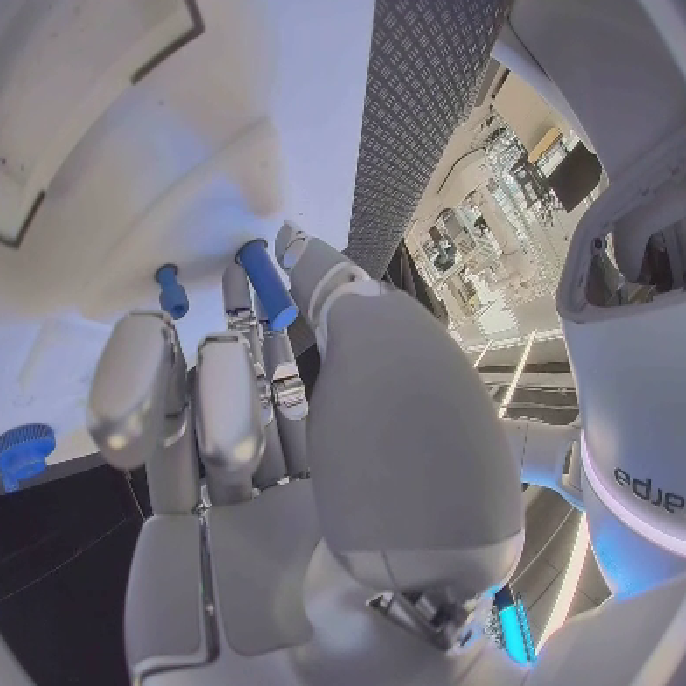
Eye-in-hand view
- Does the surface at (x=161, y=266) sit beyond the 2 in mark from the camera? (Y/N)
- Y.
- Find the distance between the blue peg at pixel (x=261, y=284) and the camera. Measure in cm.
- 12.6 cm.
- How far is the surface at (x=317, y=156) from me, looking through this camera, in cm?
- 11.1 cm.
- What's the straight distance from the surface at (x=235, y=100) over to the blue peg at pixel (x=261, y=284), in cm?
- 7.9 cm.
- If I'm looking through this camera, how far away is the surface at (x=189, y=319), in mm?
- 139 mm.
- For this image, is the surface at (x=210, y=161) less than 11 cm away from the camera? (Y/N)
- Y.
